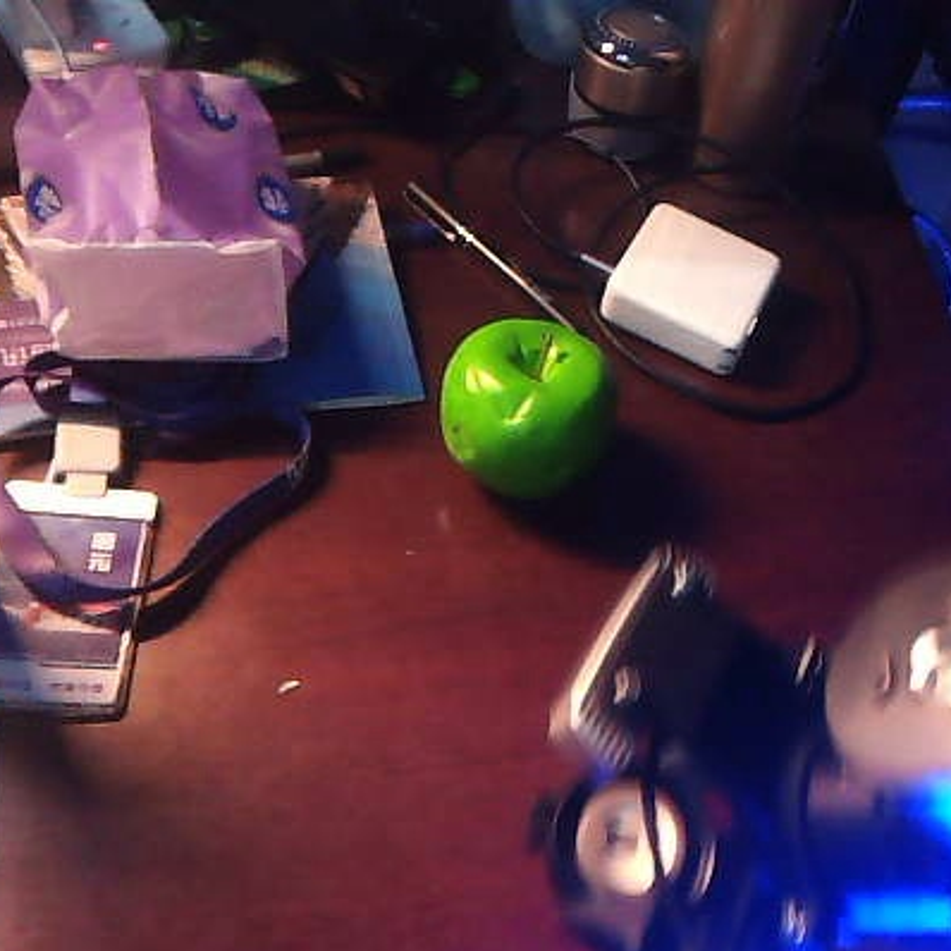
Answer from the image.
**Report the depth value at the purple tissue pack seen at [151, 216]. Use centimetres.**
44.2 cm from the camera.

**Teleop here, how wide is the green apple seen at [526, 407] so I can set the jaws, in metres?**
I'd put it at 0.076 m.

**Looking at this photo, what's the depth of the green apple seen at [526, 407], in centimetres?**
Depth: 46.4 cm.

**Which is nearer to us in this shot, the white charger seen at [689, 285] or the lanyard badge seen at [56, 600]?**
the lanyard badge

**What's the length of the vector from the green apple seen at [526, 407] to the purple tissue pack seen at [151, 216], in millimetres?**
My estimate is 168 mm.

